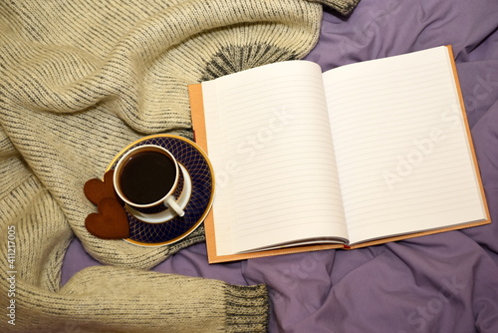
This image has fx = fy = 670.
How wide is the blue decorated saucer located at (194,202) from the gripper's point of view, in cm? roughly 13.4 cm
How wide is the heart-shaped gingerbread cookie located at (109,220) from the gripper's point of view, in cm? roughly 5.1 cm
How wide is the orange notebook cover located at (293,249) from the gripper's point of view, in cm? roughly 34.3 cm
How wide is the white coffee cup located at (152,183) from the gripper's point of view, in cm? roughly 7.7 cm
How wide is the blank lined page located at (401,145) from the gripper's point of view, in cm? roughly 15.9 cm
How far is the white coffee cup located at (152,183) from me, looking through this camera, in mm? Around 771 mm.
